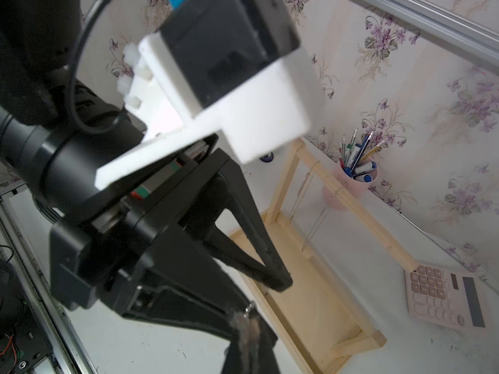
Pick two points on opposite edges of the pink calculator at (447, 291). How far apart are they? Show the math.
True size ~ 11.8 cm
Edges: (439, 324), (452, 271)
Size in the image = sqrt((452 - 439)**2 + (324 - 271)**2) = 55 px
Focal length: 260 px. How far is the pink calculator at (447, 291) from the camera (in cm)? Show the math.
Depth = focal length * true size / size in the image = 260 * 11.8 / 55 = 55.8 cm
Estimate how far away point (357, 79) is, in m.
0.618
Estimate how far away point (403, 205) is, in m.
0.689
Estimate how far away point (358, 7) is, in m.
0.544
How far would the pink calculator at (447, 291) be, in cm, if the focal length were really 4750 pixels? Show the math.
Depth = focal length * true size / size in the image = 4750 * 11.8 / 55 = 1019.1 cm
